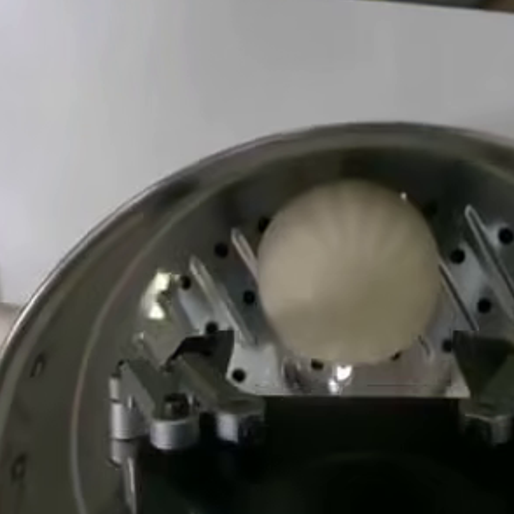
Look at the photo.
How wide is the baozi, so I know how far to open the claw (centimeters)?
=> 7.4 centimeters.
